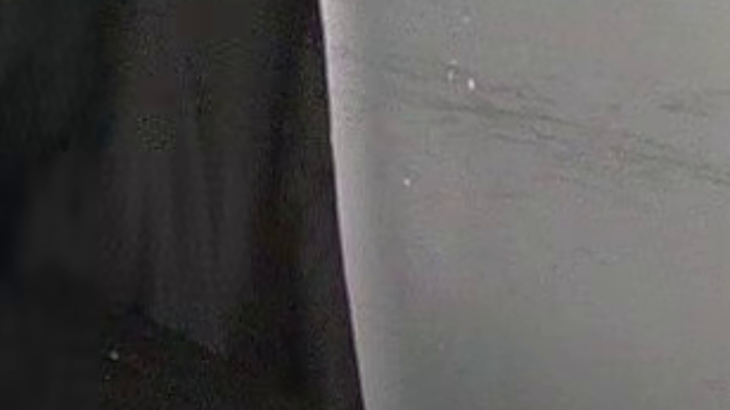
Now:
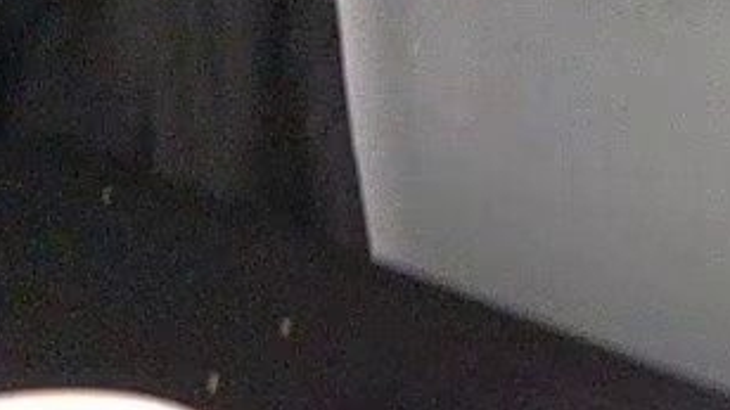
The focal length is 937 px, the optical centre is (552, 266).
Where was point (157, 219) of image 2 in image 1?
[166, 386]
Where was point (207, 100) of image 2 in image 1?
[205, 232]
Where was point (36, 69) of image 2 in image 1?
[44, 210]
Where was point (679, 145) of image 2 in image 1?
[651, 299]
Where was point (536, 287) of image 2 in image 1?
out of view
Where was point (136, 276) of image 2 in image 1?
out of view
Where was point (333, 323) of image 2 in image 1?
out of view
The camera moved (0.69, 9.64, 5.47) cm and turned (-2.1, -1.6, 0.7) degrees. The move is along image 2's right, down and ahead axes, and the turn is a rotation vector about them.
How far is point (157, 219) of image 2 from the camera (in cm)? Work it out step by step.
In image 1: (166, 386)
Lens distortion: small
Corrected for the turn = (166, 386) rotated by (2.1, 1.6, -0.7) degrees = (199, 355)
Parallax in y = 355 - 219 = 136 px
Pixels from centre = 355 - 266 = 89 px
Depth = (focal length * move down - pixels from centre * move ahead) / parallax = (937 * 9.64 - 89 * 5.47) / 136 = (9032.68 - 486.83) / 136 = 8545.85 / 136 = 62.8 cm
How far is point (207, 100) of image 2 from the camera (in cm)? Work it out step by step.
In image 1: (205, 232)
Lens distortion: small
Corrected for the turn = (205, 232) rotated by (2.1, 1.6, -0.7) degrees = (233, 202)
Parallax in y = 202 - 100 = 102 px
Pixels from centre = 202 - 266 = -64 px
Depth = (focal length * move down - pixels from centre * move ahead) / parallax = (937 * 9.64 - (-64) * 5.47) / 102 = (9032.68 - (-350.08)) / 102 = 9382.76 / 102 = 92.0 cm
